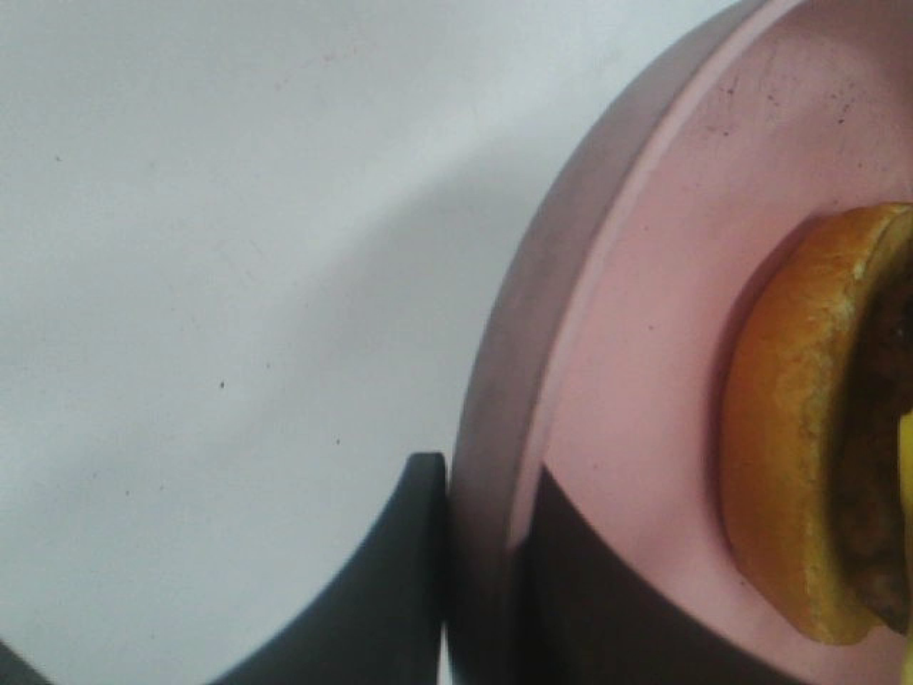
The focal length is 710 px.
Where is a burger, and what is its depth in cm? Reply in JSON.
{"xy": [799, 471], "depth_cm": 14.6}
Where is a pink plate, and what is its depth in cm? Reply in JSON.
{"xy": [642, 327], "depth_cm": 14.2}
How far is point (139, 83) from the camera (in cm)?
22.3
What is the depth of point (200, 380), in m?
0.247
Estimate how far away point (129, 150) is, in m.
0.224
